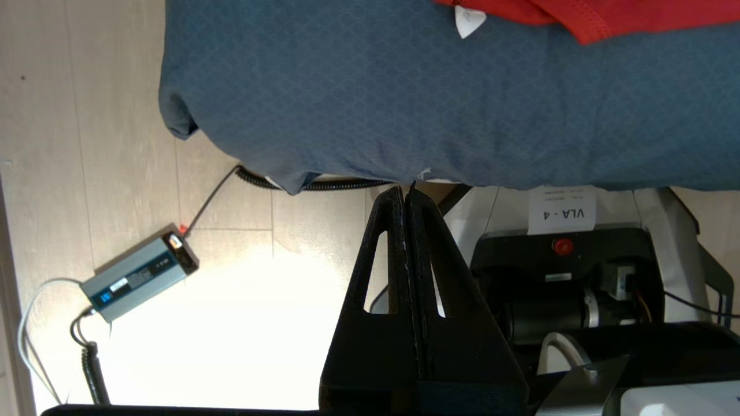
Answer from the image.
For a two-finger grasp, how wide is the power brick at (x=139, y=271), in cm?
12.3 centimeters
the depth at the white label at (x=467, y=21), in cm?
19.8 centimeters
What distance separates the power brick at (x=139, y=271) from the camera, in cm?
83.0 centimeters
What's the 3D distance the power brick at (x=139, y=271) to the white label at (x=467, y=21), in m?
0.881 meters
